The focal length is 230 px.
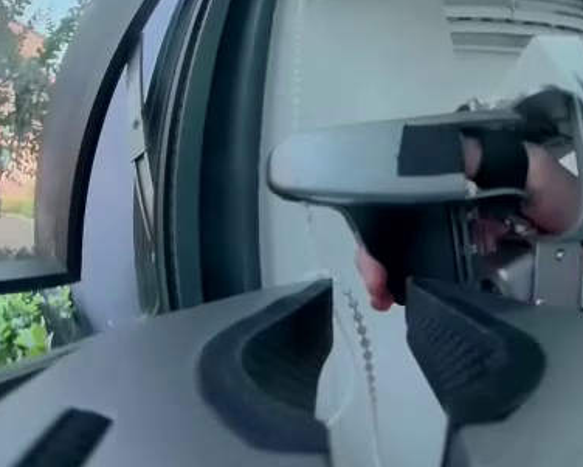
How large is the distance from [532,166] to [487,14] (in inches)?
78.44

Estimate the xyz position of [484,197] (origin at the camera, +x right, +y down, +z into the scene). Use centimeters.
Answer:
(8.3, -1.1, 7.9)

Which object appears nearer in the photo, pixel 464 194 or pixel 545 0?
pixel 464 194

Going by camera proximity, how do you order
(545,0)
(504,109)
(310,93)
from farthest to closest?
(545,0) > (310,93) > (504,109)

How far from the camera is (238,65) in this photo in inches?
8.71

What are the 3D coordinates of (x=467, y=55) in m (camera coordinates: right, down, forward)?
(1.357, -1.399, 1.133)

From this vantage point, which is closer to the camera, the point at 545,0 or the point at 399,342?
the point at 399,342

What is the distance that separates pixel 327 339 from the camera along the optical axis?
0.099 meters

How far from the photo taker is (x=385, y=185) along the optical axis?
86 millimetres

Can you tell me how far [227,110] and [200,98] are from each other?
0.030m

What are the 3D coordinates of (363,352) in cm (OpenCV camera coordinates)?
(6.9, 13.1, 24.3)

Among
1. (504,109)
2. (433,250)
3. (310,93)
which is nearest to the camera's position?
(504,109)

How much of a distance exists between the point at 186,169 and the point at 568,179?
0.276 m

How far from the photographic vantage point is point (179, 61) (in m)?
0.194

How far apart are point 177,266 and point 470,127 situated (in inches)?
9.21

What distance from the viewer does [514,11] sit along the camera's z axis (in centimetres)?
62.7

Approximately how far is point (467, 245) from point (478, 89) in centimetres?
200.5

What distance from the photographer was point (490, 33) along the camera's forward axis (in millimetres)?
885

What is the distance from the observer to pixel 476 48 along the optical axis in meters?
1.077

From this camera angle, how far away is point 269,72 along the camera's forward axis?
247 millimetres

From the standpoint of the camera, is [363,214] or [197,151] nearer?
[363,214]

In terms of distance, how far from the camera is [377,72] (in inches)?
7.77

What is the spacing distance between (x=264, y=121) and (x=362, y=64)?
0.430 ft
